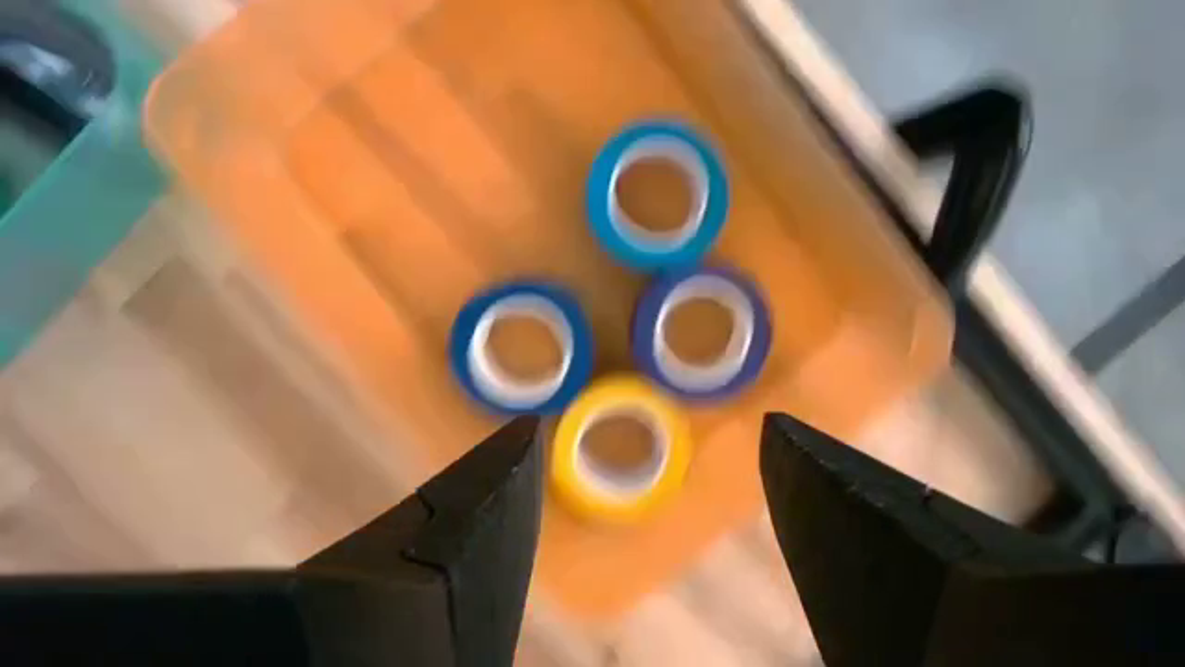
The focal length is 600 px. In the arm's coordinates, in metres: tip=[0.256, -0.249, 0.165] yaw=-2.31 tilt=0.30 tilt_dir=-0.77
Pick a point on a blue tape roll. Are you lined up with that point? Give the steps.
Blue tape roll: at (648, 251)
Going straight down, the gripper lands at: (619, 350)
Error right in the picture ≈ 0.011 m
Error up in the picture ≈ 0.045 m
Picture right, in the arm's axes = (cos(yaw), sin(yaw)) = (cos(-2.31), sin(-2.31)) = (-0.674, -0.739)
Picture up, in the arm's axes = (-sin(yaw), cos(yaw)) = (0.739, -0.674)
Move = error right · picture right + error up · picture up = 0.011 · (-0.674, -0.739) + 0.045 · (0.739, -0.674) = (0.026, -0.038) m
Target = tip + move = (0.256, -0.249) + (0.026, -0.038) = (0.282, -0.287) m
Distance to move = √(0.026² + (-0.038)²) = 0.046 m
Lined up (within 0.02 m)? 0.046 ≥ 0.02, so no
